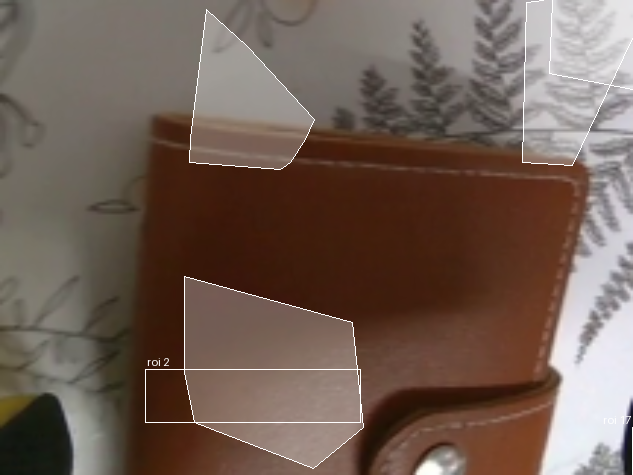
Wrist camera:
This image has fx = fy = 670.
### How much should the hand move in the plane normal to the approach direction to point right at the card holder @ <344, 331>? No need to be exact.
left 0.00 metres / up 0.01 metres

